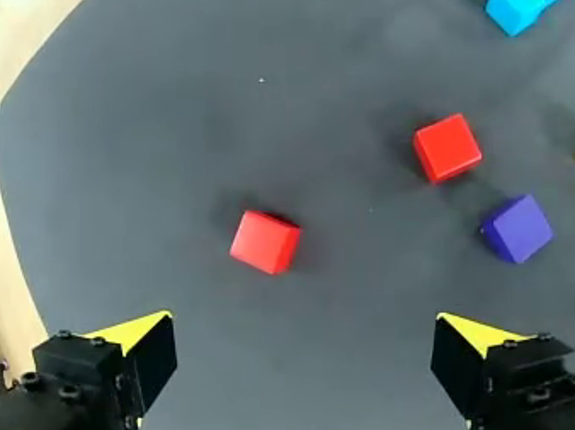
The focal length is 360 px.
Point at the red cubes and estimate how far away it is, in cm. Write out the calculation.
Position in the image: (446, 147)
Opposite edges: (434, 123), (459, 176)
Size in pixels = sqrt((459 - 434)^2 + (176 - 123)^2) = 59 px
True size: about 3.3 cm
Distance = focal length * true size / size in pixels = 360 * 3.3 / 59 = 20.1 cm
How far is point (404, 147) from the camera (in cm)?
22.6
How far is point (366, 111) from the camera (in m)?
0.235
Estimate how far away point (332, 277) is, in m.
0.226
